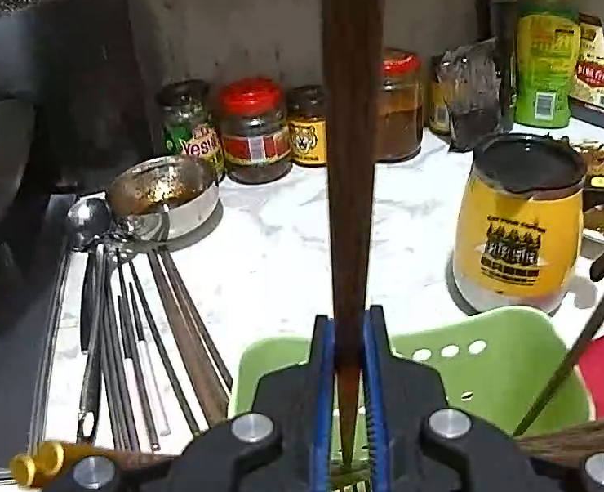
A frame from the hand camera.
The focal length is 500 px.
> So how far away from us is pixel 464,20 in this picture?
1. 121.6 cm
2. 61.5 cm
2
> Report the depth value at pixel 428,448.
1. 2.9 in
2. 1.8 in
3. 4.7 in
1
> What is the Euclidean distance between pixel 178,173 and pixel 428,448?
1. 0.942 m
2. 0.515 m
2
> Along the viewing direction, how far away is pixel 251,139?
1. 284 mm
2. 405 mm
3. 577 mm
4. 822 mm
3
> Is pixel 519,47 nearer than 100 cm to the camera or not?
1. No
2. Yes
2
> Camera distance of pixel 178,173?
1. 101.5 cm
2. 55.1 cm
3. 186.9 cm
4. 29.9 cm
2
